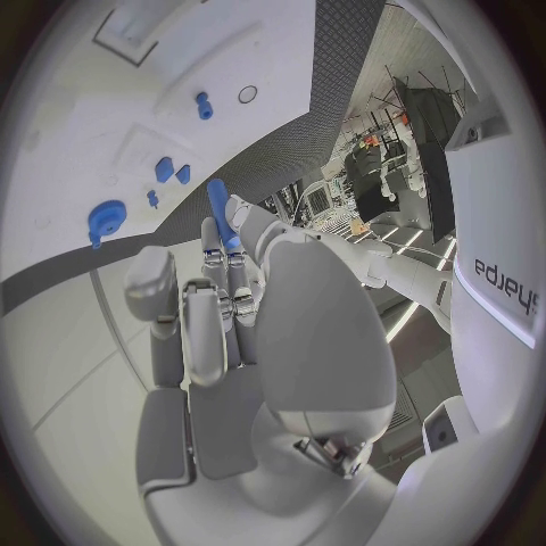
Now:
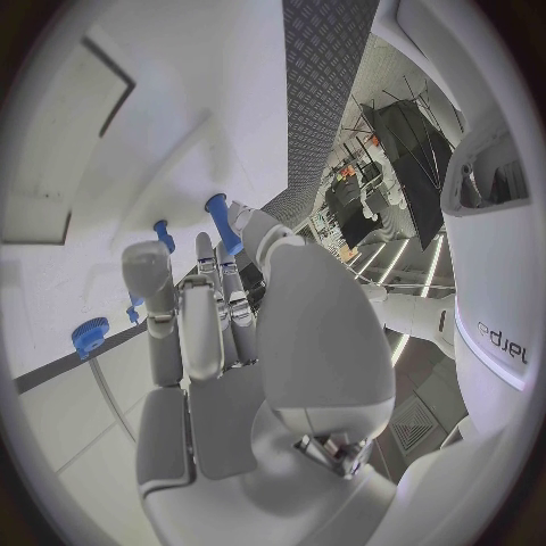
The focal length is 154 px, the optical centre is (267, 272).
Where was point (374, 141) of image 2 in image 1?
[404, 120]
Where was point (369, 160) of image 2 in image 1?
[395, 137]
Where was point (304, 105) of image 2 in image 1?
[328, 35]
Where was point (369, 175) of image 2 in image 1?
[393, 152]
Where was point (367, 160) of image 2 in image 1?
[394, 137]
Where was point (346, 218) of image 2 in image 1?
[362, 191]
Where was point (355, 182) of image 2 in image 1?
[377, 154]
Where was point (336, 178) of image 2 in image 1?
[358, 144]
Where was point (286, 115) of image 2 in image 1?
[313, 39]
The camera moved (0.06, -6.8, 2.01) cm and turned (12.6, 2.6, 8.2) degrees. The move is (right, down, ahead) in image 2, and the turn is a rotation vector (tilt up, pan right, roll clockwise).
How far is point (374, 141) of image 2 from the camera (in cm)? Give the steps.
Match in image 1: (404, 120)
Lens distortion: too large to triangulate
Depth by eye ≈ 146.1 cm
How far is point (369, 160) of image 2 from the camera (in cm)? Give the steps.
Match in image 1: (395, 137)
Lens distortion: too large to triangulate
Depth by eye ≈ 164.3 cm
